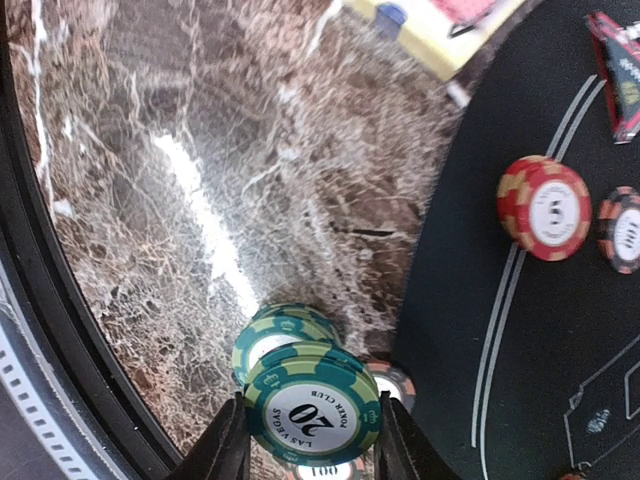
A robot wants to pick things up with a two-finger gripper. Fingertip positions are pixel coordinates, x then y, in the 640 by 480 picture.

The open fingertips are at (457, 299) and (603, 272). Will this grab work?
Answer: No

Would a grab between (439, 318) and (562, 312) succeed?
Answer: No

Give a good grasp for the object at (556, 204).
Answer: [[534, 279], [541, 132]]

